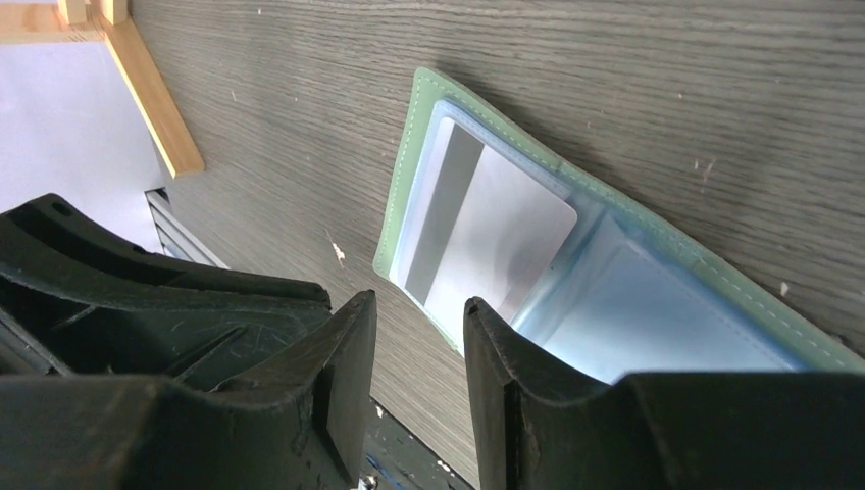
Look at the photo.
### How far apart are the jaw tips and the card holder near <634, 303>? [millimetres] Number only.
67

